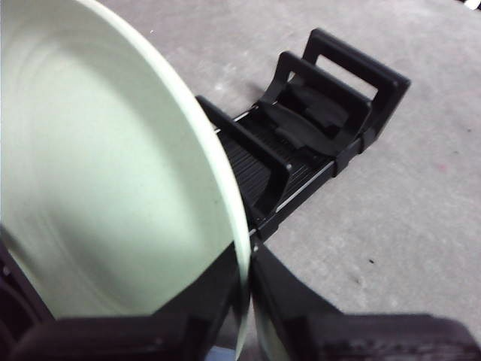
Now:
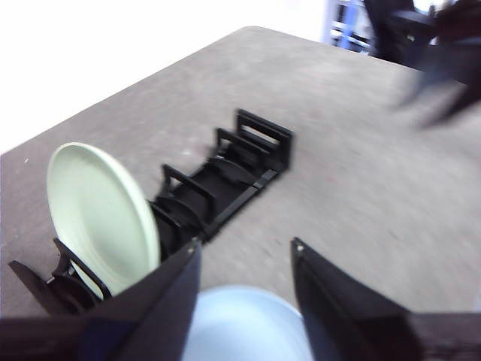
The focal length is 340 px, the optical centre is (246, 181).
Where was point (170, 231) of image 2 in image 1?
hidden
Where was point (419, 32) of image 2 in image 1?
out of view
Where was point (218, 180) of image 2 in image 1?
[271, 140]
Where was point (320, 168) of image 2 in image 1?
[423, 146]
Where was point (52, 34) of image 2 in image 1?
out of view
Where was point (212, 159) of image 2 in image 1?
[263, 104]
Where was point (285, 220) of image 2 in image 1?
[380, 224]
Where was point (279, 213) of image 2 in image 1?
[368, 210]
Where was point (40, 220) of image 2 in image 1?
out of view
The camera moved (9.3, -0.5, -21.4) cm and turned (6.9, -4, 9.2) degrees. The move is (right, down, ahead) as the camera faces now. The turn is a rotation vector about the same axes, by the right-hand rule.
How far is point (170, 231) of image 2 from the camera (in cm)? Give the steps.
Match in image 1: hidden, so can't triangulate
Estimated depth ~ 45.5 cm
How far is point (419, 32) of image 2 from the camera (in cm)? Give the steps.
Match in image 1: out of view, so can't triangulate
Estimated depth ~ 118.1 cm
